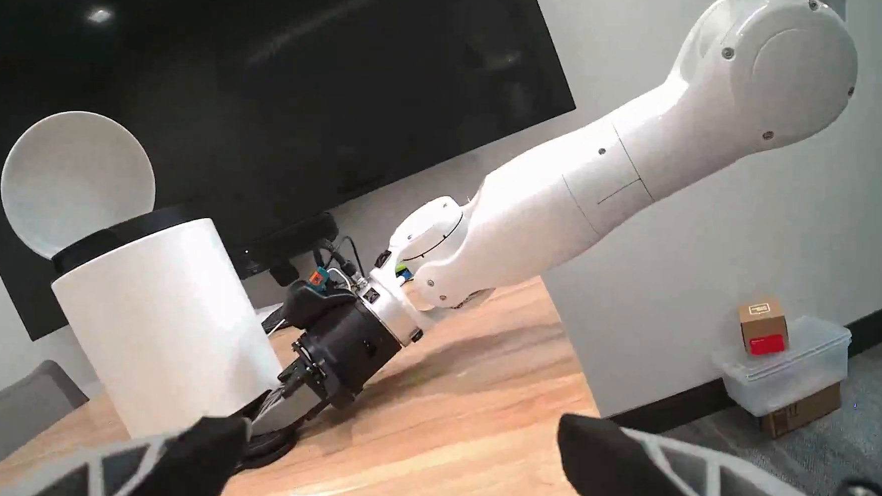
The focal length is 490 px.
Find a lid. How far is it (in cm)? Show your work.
Location: (78, 175)
Opposite edges: (3, 208), (140, 144)
Apparent size = sqrt((140 - 3)^2 + (208 - 144)^2) = 151 px
True size: about 16.7 cm
Depth = focal length * true size / apparent size = 490 * 16.7 / 151 = 54.2 cm
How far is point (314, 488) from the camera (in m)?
0.367
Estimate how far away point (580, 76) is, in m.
1.133
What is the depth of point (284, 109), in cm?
111.5
